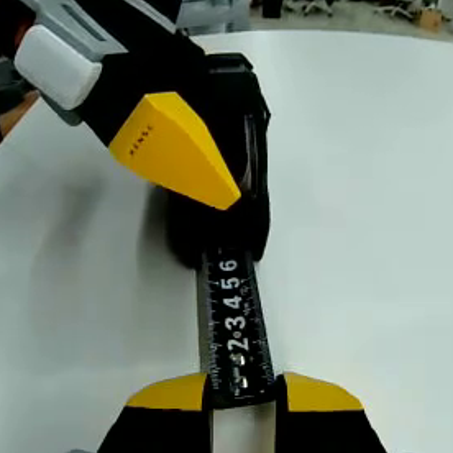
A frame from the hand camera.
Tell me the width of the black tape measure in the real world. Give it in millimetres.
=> roughly 21 millimeters
